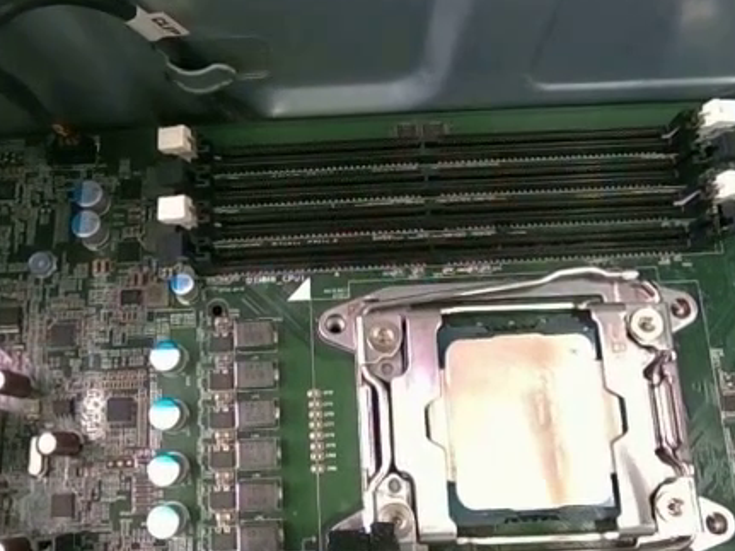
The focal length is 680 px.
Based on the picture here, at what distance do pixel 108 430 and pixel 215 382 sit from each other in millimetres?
31

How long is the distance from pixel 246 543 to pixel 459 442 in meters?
0.06

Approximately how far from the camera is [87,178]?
0.19 metres

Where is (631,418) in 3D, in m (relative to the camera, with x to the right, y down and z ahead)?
(0.067, 0.036, 0.174)

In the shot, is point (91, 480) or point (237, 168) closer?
point (91, 480)

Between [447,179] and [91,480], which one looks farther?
[447,179]

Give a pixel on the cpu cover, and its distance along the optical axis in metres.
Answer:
(405,410), 0.173 metres

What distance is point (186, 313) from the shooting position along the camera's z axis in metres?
0.18

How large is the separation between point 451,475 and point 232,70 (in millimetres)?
119

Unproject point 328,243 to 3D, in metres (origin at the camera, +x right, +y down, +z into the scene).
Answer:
(-0.011, -0.009, 0.189)

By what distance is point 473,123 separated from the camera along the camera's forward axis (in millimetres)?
201

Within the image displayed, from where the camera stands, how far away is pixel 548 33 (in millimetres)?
174

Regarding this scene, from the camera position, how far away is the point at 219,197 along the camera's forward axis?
0.613 ft

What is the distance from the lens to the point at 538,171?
0.20 meters

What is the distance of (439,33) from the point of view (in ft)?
0.57

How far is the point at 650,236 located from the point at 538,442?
6.7 cm

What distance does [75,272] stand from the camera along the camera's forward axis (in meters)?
0.18
